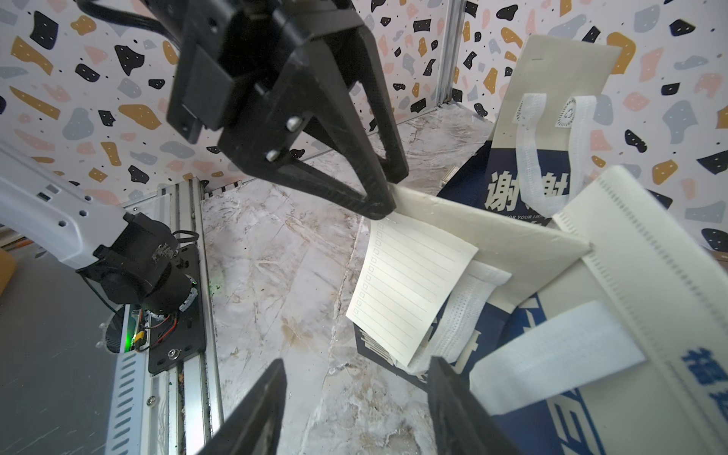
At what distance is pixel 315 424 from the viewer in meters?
0.294

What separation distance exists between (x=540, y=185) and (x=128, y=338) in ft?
1.936

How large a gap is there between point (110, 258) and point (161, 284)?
0.075 metres

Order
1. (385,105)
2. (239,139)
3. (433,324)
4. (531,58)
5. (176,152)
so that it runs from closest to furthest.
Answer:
(239,139), (385,105), (433,324), (531,58), (176,152)

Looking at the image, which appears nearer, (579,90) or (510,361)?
(510,361)

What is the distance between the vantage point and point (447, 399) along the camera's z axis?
7.6 centimetres

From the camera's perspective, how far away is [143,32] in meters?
0.436

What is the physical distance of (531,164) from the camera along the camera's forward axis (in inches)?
11.48

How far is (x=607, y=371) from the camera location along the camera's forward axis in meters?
0.107

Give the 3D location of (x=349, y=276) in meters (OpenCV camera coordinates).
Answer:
(-0.014, 0.075, 0.410)

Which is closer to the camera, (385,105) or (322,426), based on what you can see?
(385,105)

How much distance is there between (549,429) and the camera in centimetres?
14.9

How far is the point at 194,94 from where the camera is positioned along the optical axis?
103mm

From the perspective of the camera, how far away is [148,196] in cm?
58.5

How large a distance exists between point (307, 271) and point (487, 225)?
33.6 centimetres

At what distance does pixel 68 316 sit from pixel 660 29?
3.263 feet

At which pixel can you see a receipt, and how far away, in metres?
(410, 287), 0.203 metres

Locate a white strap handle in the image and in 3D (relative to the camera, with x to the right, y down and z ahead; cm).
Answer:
(465, 311), at (8.3, 6.2, 19.9)

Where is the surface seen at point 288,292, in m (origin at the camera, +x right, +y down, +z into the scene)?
(-0.111, 0.098, 0.402)
